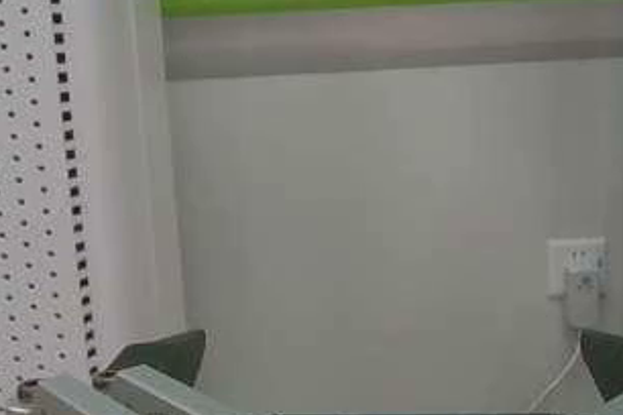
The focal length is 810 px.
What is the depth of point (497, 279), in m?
1.139
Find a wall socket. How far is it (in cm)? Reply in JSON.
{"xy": [579, 261], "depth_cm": 112.8}
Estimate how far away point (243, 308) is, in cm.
113.1
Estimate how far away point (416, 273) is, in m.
1.134
